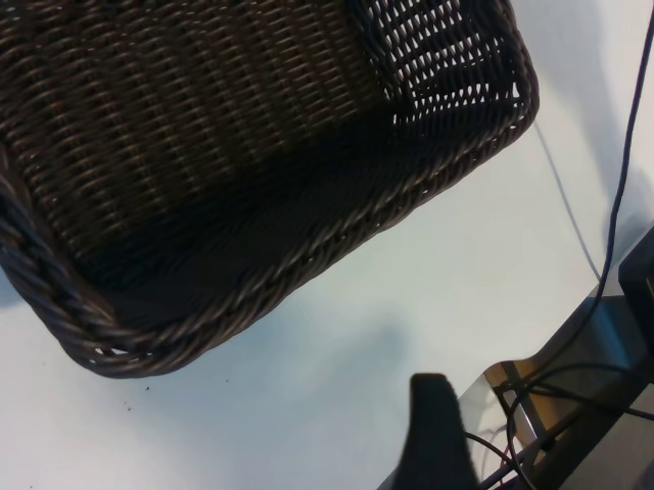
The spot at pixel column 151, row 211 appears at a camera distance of 7.4 inches.
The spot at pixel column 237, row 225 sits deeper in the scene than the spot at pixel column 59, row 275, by 2.9 inches.
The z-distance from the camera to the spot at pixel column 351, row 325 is 9.4 inches.
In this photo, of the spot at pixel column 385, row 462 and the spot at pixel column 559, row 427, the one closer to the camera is the spot at pixel column 385, row 462.
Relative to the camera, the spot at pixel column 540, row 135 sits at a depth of 12.9 inches.
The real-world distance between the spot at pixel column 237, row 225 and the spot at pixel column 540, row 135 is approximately 8.5 inches.
